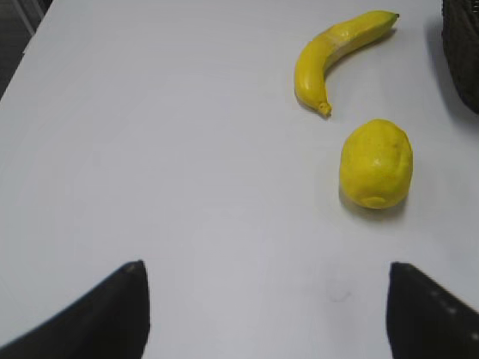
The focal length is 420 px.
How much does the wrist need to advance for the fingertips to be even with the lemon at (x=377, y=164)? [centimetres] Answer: Around 23.1 cm.
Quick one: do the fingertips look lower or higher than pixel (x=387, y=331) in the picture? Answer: Higher.
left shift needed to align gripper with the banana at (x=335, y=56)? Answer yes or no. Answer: No.
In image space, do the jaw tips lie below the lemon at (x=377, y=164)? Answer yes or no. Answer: Yes.
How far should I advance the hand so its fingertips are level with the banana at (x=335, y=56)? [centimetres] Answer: Around 40.4 cm.
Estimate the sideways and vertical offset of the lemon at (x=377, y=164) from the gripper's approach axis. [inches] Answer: Right: 3.7 in, down: 1.5 in.
